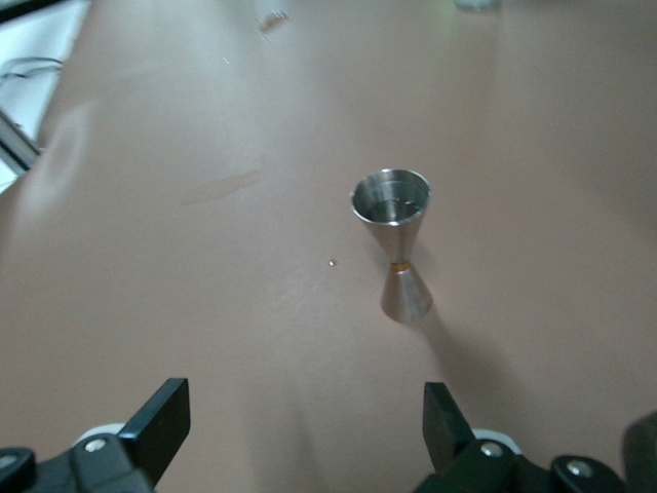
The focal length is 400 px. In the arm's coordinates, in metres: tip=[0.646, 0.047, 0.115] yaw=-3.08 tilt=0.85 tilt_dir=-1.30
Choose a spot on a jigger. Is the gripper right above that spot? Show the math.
Jigger: at (395, 241)
Where the gripper would land: (363, 472)
Offset right in the image ~ 0.046 m
Offset up in the image ~ 0.102 m
Image right, in the arm's axes = (cos(yaw), sin(yaw)) = (cos(-3.08), sin(-3.08)) = (-0.998, -0.062)
Image up, in the arm's axes = (-sin(yaw), cos(yaw)) = (0.062, -0.998)
Move = offset right * image right + offset up * image up = 0.046 * (-0.998, -0.062) + 0.102 * (0.062, -0.998) = (-0.040, -0.105) m
New position = tip + move = (0.646, 0.047) + (-0.040, -0.105) = (0.606, -0.058) m
Distance to move = sqrt((-0.040)**2 + (-0.105)**2) = 0.112 m
Lined up (within 0.02 m)? 0.112 >= 0.02, so no
